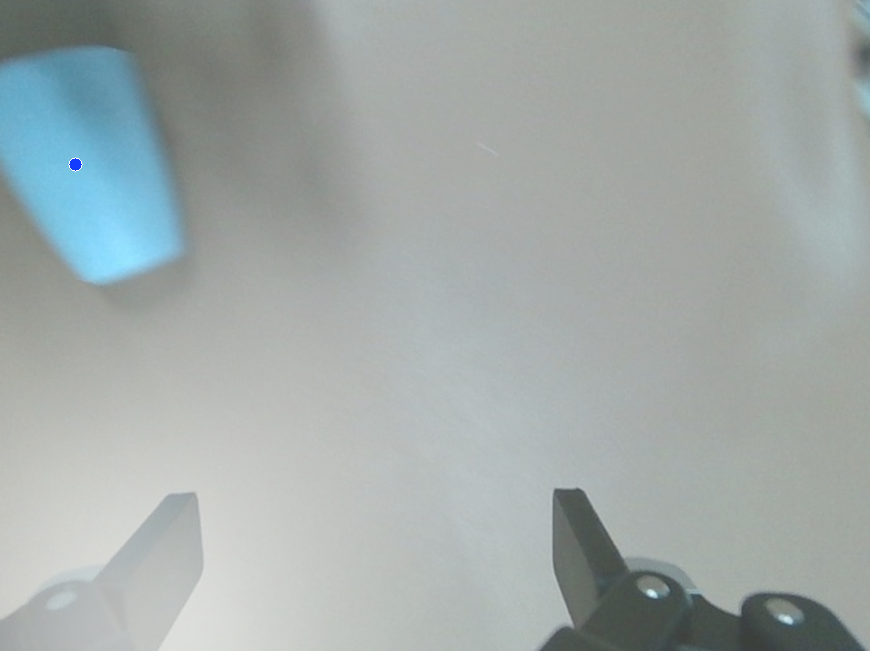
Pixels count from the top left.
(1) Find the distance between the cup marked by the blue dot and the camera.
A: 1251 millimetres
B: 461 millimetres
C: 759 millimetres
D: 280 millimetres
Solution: D
